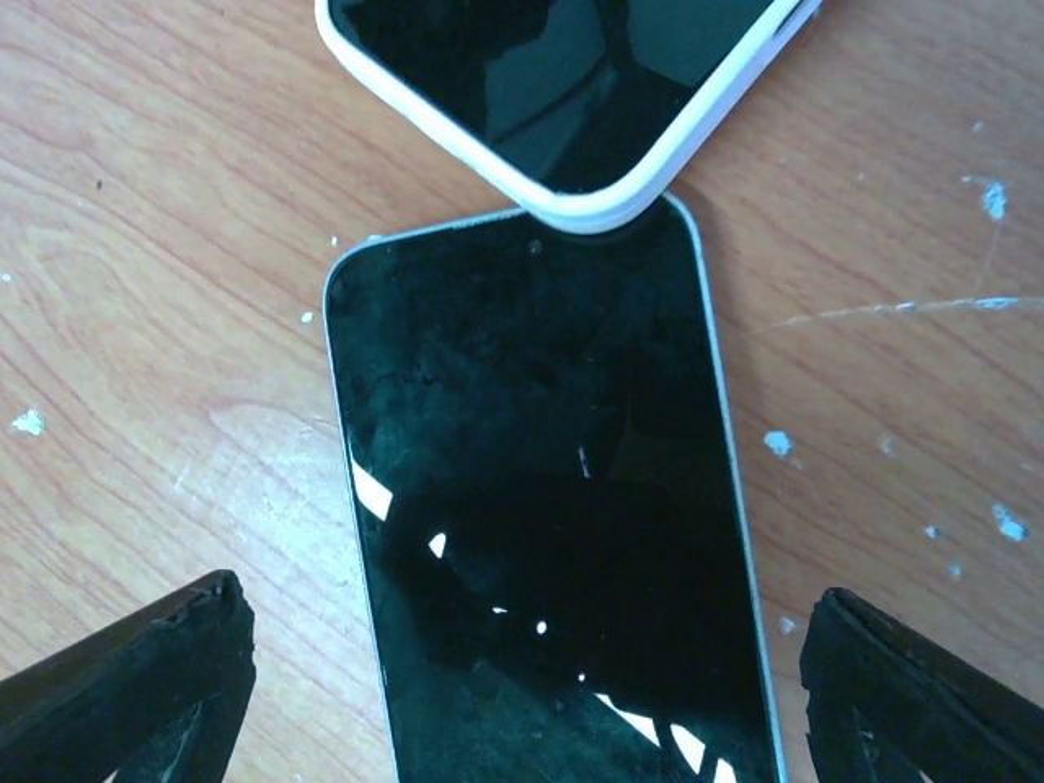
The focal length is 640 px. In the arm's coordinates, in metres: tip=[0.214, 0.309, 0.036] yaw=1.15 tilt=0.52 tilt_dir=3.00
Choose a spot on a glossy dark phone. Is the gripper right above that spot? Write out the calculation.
Glossy dark phone: at (527, 382)
Going straight down, the gripper lands at: (548, 571)
Error right in the picture ≈ -0.003 m
Error up in the picture ≈ 0.034 m
Picture right, in the arm's axes = (cos(yaw), sin(yaw)) = (cos(1.15), sin(1.15)) = (0.408, 0.913)
Picture up, in the arm's axes = (-sin(yaw), cos(yaw)) = (-0.913, 0.408)
Move = error right × picture right + error up × picture up = -0.003 × (0.408, 0.913) + 0.034 × (-0.913, 0.408) = (-0.032, 0.011) m
Target = tip + move = (0.214, 0.309) + (-0.032, 0.011) = (0.182, 0.320) m
Length of the move = √((-0.032)² + 0.011²) = 0.034 m
Lined up (within 0.02 m)? 0.034 ≥ 0.02, so no
